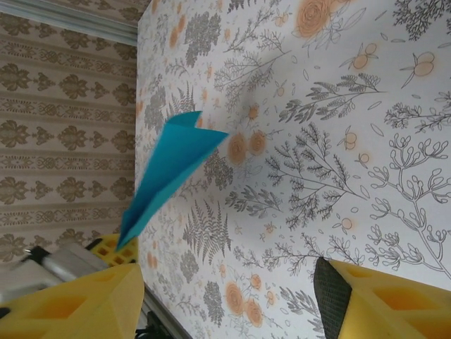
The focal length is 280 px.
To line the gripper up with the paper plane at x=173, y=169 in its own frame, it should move 0.052 m to the left and 0.041 m down.
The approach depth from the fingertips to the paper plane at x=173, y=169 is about 0.170 m.
